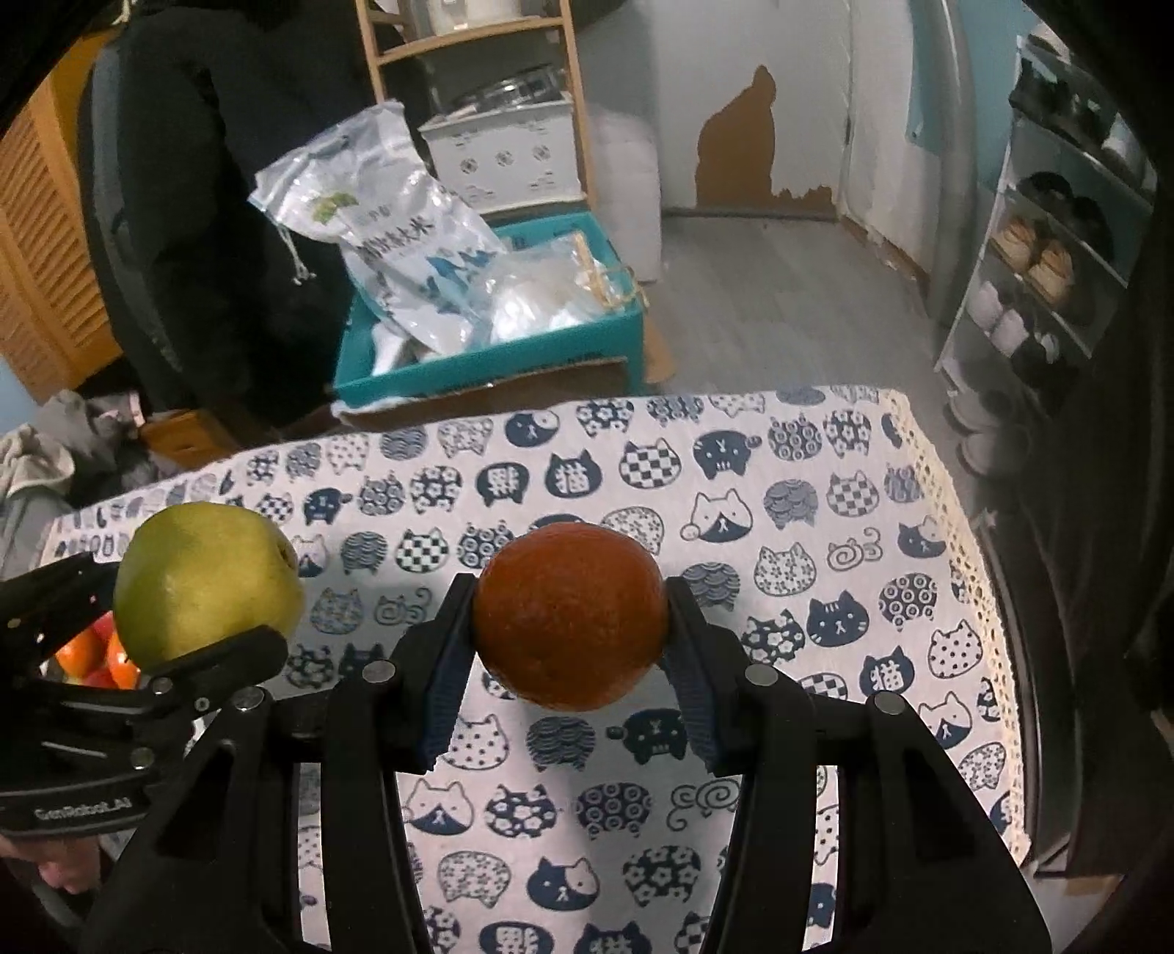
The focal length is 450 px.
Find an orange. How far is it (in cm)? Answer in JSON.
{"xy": [572, 604], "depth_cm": 9.3}
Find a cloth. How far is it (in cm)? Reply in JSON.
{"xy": [808, 514], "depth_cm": 28.1}
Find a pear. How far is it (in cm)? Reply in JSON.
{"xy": [205, 574], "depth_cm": 10.5}
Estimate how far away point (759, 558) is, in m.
0.276
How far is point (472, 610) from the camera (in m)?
0.105
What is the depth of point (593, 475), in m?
0.314
